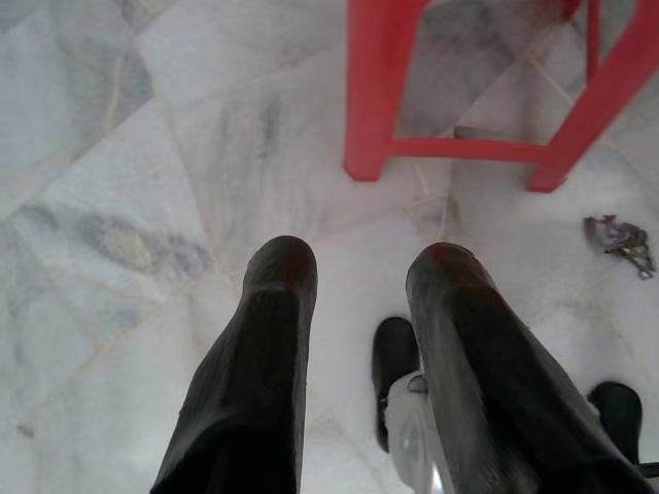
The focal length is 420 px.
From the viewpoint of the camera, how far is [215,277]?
69.1 cm

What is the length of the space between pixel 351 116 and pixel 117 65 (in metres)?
0.544

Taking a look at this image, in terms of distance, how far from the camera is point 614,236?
61.9cm

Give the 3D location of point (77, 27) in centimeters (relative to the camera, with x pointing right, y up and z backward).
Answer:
(-50.1, 43.0, -81.3)

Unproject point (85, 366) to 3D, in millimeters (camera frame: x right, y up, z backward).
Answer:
(-419, -203, -703)

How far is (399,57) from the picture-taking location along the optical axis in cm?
37.7

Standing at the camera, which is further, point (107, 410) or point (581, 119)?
point (107, 410)

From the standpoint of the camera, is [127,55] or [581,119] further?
[127,55]

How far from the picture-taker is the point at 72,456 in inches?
27.02

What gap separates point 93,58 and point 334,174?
531mm

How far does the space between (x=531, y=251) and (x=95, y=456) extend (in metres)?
0.773

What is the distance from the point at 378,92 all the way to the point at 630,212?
46.3cm

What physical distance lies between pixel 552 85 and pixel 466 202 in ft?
0.772

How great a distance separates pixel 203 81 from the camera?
2.452 feet

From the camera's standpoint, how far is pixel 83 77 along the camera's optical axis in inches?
31.12

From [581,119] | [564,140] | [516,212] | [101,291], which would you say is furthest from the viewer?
[101,291]

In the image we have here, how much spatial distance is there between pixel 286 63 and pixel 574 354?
0.661 m

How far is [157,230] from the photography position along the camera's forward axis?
0.718 metres

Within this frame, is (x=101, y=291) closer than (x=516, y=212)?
No

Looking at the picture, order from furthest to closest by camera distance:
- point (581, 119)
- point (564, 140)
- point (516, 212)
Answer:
point (516, 212) → point (564, 140) → point (581, 119)

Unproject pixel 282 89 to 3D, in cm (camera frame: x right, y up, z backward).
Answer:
(-8.9, 27.4, -72.4)

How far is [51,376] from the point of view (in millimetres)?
709

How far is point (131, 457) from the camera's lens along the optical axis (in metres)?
0.673
